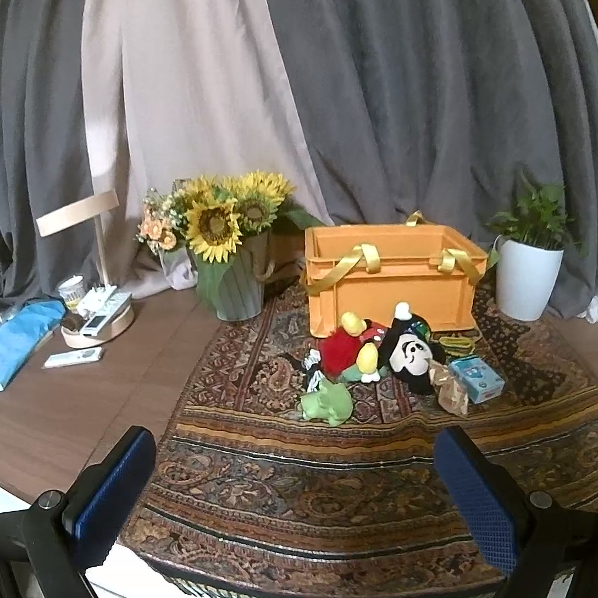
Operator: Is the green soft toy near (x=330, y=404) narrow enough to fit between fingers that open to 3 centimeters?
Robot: no
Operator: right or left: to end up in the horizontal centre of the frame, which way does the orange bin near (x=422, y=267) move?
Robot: left
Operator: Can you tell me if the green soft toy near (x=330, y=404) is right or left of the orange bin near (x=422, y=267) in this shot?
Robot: left
